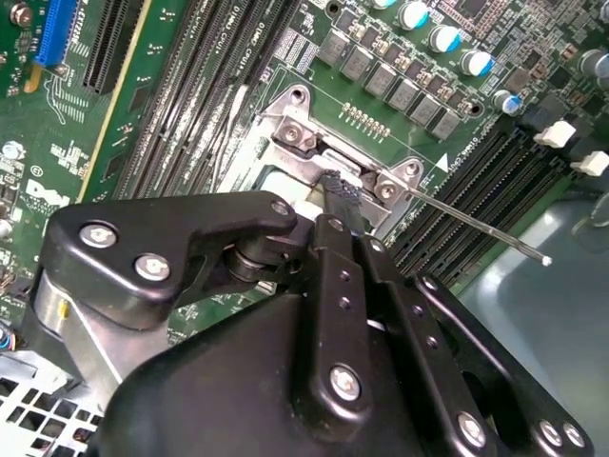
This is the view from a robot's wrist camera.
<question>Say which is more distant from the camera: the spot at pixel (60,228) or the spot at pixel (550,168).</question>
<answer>the spot at pixel (550,168)</answer>
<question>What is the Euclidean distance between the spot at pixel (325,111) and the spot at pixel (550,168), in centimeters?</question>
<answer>9.4 centimetres</answer>
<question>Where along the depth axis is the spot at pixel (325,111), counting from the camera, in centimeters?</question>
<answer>14.8 centimetres</answer>
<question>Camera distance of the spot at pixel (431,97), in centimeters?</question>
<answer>14.0 centimetres</answer>
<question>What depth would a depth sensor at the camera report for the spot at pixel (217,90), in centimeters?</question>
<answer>14.4 centimetres</answer>
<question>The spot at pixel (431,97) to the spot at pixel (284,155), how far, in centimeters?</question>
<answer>5.9 centimetres</answer>
